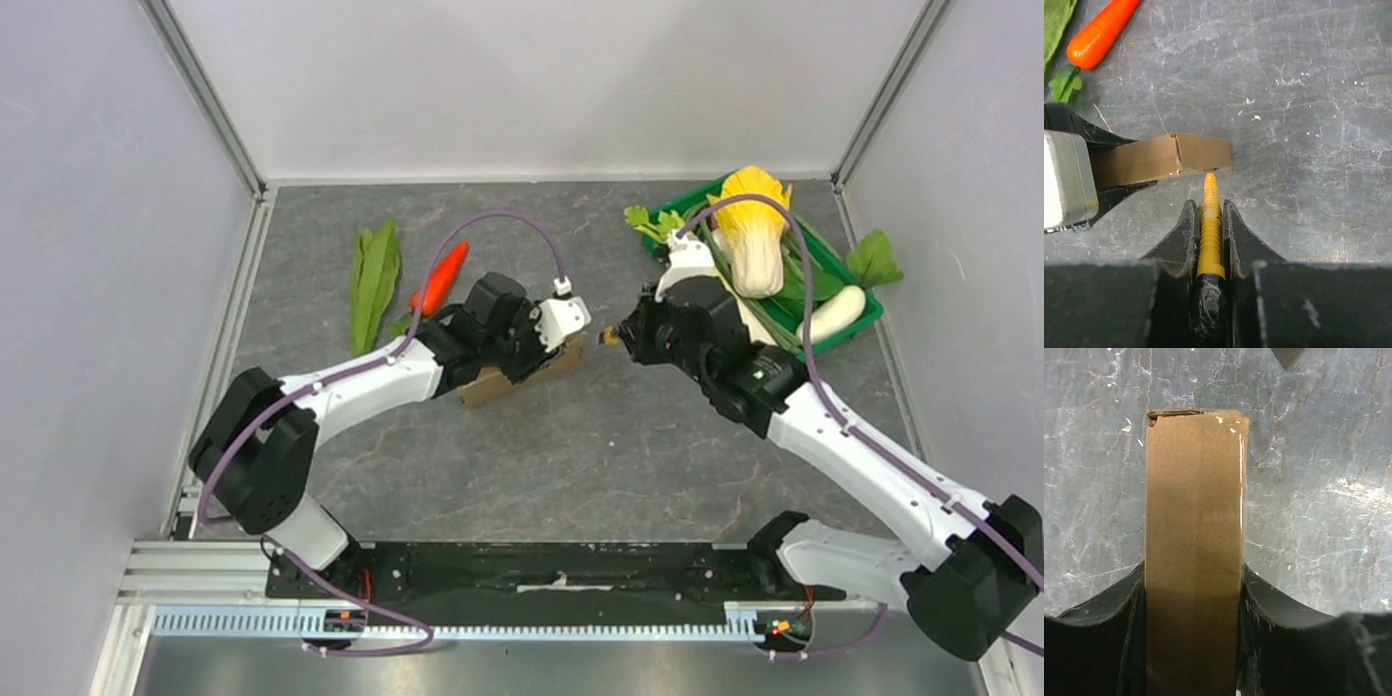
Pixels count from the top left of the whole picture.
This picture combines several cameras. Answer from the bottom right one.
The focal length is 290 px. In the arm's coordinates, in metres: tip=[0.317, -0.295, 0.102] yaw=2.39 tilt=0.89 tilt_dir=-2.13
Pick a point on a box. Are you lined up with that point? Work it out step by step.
Box: at (1192, 478)
Where the gripper would land, going straight down: (1218, 546)
Gap right in the picture ≈ 0.015 m (measured parallel to the ground, though from here the point appears left of the landing spot)
Gap up in the picture ≈ 0.033 m
Picture right, in the arm's axes = (cos(yaw), sin(yaw)) = (cos(2.39), sin(2.39)) = (-0.731, 0.683)
Picture up, in the arm's axes = (-sin(yaw), cos(yaw)) = (-0.683, -0.731)
Move = gap right × picture right + gap up × picture up = 0.015 × (-0.731, 0.683) + 0.033 × (-0.683, -0.731) = (-0.034, -0.014) m
Target = tip + move = (0.317, -0.295) + (-0.034, -0.014) = (0.283, -0.309) m
Distance to move = √((-0.034)² + (-0.014)²) = 0.037 m
Lined up (within 0.02 m)? 0.037 ≥ 0.02, so no
